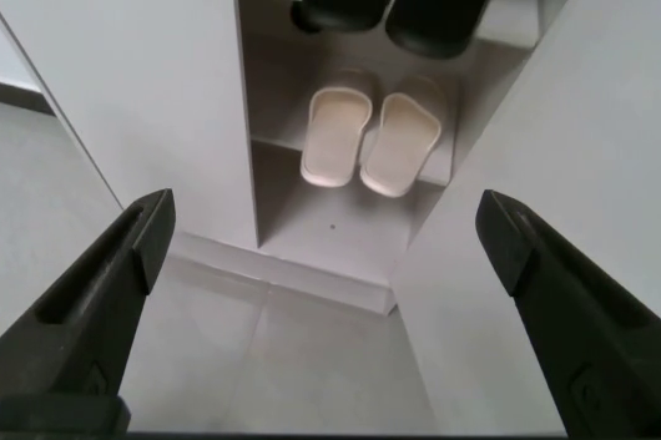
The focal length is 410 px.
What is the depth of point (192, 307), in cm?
91.4
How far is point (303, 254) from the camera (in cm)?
81.8
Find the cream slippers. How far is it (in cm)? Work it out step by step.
Pixel: (333, 137)
Edges: (309, 123), (364, 132)
Size in the image = √((364 - 309)² + (132 - 123)²) = 56 px
Real size ≈ 8.6 cm
Depth = focal length · real size / size in the image = 410 · 8.6 / 56 = 63.0 cm
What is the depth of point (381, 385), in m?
0.84
